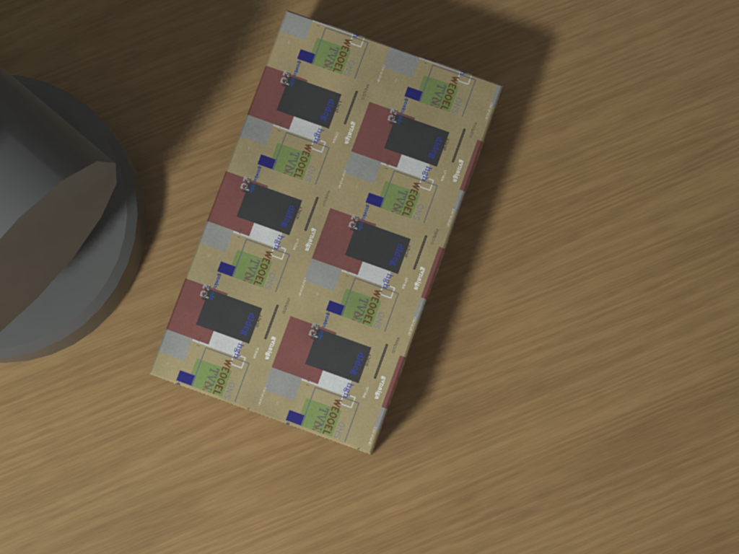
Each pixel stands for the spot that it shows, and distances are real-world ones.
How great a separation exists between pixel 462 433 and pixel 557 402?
0.05 metres

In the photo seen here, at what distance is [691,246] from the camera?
28.26 inches

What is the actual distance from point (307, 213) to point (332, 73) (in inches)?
2.48

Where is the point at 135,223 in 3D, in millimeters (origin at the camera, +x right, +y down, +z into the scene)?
(-106, -24, 690)

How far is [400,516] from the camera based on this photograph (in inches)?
27.71

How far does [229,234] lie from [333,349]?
0.07m

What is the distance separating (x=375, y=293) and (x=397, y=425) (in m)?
0.08

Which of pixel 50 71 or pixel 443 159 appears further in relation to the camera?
pixel 50 71

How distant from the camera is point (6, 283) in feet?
1.91

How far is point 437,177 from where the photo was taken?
66.5 cm

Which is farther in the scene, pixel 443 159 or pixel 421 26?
pixel 421 26

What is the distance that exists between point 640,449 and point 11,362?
11.67 inches

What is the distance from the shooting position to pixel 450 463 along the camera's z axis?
0.71 m

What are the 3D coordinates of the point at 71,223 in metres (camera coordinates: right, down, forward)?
(-0.117, -0.021, 0.598)

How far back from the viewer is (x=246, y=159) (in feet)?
2.19

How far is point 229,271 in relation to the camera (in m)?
0.66

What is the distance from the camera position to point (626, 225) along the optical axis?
71.9 cm

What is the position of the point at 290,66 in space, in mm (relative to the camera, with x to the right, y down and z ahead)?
(-35, -93, 672)

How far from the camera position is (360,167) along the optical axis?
0.67m

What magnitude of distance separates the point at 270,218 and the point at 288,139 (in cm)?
3.6
